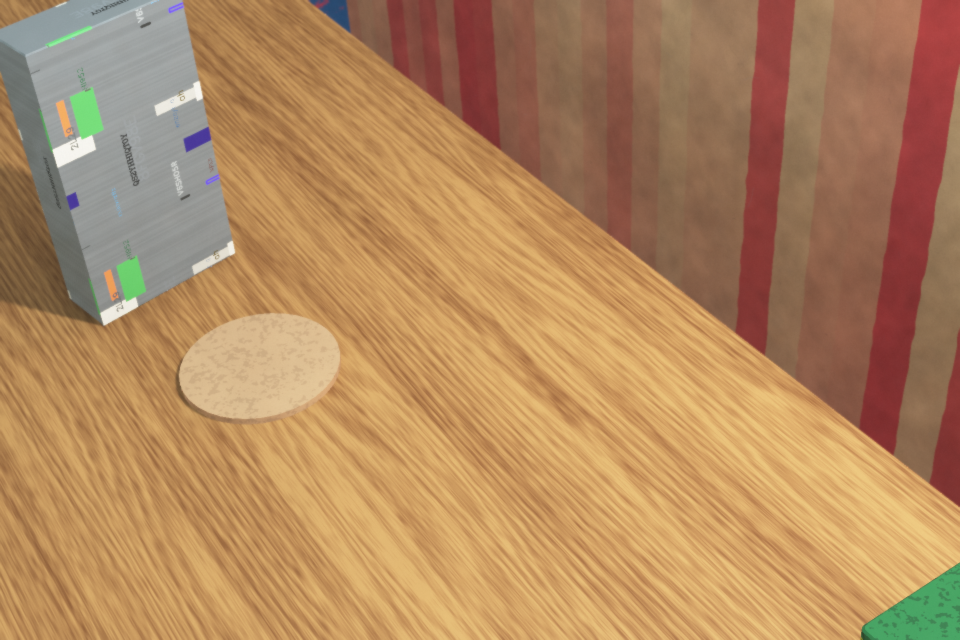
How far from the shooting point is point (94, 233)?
2.600 ft

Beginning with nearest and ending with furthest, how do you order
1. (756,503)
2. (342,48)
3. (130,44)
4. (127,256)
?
1. (756,503)
2. (130,44)
3. (127,256)
4. (342,48)

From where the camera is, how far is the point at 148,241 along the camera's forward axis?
822 mm

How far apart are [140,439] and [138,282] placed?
11.8 cm

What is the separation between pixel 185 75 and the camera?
79.0 cm

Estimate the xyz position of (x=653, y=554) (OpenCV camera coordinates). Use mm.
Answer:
(81, 109, 667)

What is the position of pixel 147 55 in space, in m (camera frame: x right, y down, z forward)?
(-0.178, -0.142, 0.767)

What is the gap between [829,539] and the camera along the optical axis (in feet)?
2.191

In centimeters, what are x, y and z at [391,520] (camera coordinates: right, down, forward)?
(-4.3, 9.7, 69.4)

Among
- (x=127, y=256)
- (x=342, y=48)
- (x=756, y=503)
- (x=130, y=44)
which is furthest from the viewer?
(x=342, y=48)

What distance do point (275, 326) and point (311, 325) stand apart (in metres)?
0.021

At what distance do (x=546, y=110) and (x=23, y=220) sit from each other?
59.4cm

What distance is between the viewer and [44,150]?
75.9 cm

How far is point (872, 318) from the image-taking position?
42.05 inches

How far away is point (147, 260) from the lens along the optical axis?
0.827 m

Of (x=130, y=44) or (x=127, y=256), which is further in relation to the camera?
(x=127, y=256)

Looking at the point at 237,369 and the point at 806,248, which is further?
the point at 806,248

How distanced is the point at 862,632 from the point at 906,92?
18.74 inches

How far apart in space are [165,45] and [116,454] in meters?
0.221

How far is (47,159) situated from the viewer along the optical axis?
76.3 cm

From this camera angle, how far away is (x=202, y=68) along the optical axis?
1.059m

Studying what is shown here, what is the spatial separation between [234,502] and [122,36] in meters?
0.252

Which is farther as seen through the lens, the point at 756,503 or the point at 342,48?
the point at 342,48
